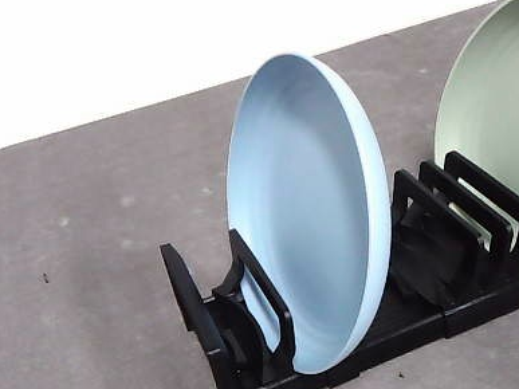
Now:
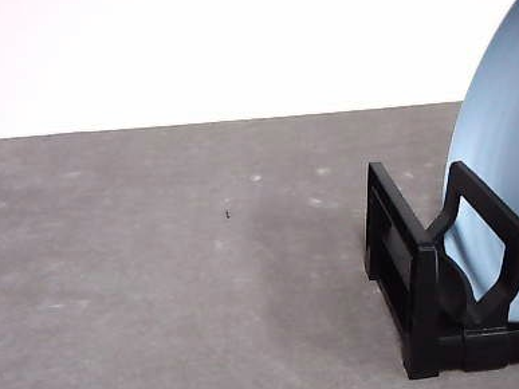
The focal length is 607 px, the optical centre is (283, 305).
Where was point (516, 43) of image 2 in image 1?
[257, 121]
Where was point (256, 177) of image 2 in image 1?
[64, 221]
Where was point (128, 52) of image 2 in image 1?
out of view
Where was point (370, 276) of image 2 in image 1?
[188, 327]
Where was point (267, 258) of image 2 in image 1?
[94, 325]
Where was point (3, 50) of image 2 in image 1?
out of view
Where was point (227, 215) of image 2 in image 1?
[45, 279]
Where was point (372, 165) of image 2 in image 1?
[161, 248]
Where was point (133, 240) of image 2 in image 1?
out of view
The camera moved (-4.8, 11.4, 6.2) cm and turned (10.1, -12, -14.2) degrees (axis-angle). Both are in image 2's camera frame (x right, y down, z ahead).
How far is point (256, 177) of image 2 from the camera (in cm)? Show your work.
Match in image 1: (64, 221)
Lens distortion: small
With the camera's turn undone = (64, 221) rotated by (-10.1, 12, 14.2) degrees = (213, 296)
Shift in y = 296 − 177 = 119 px
Pixels from centre = 296 − 305 = -9 px
Depth = (focal length × move down − pixels from centre × move ahead) ÷ shift = (607 × 11.4 − (-9) × 6.2) ÷ 119 = (6919.8 − (-55.8)) ÷ 119 = 6975.6 ÷ 119 = 58.6 cm
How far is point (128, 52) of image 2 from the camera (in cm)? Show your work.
Match in image 1: out of view, so can't triangulate
Estimated depth ≈ 70.3 cm
